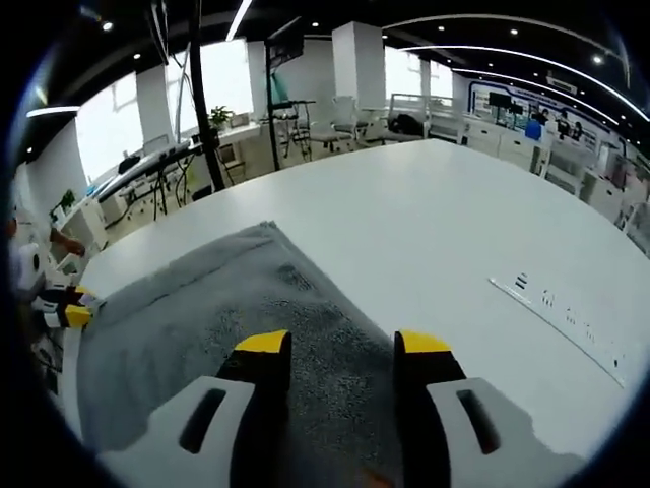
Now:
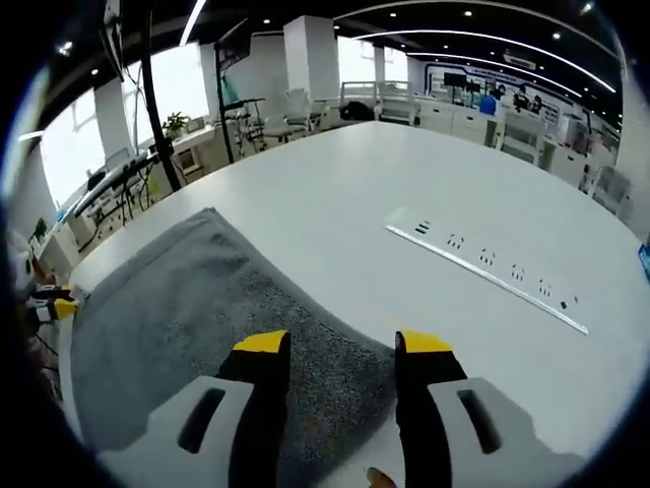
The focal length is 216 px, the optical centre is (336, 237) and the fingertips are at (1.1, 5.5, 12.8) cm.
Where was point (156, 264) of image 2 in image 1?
[196, 287]
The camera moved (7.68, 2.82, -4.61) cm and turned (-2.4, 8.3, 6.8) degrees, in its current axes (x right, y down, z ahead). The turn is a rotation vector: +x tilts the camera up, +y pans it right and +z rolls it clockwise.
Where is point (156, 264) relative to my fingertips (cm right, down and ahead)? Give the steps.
Same point in image 1: (196, 287)
Lens distortion: too large to triangulate
Depth ≈ 21.5 cm
Right of the camera ≈ -24.3 cm
Down from the camera ≈ 3.7 cm
From the fingertips = (right, down, depth) - fingertips = (-24.3, 3.7, 21.5) - (1.1, 5.5, 12.8) = (-25.4, -1.8, 8.7) cm
Would the fingertips close on that exact spot? no
